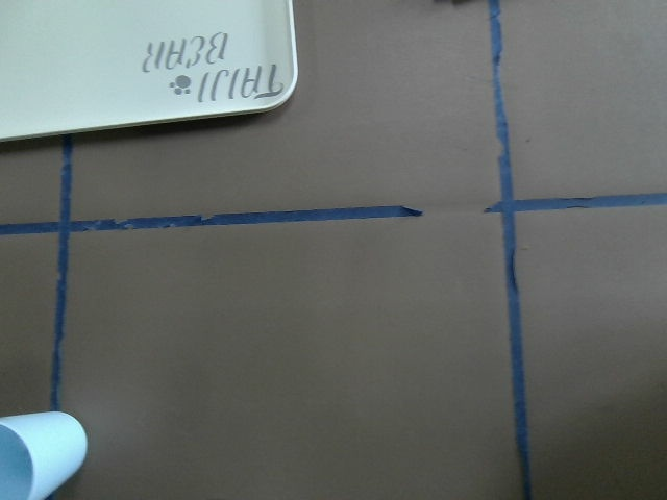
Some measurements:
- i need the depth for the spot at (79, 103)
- 0.451 meters
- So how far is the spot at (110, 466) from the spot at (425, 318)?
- 0.295 meters
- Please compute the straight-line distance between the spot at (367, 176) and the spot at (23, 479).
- 0.382 meters
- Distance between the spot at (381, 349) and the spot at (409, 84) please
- 0.237 meters
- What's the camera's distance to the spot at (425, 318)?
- 0.409 meters
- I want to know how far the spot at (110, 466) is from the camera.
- 0.408 meters
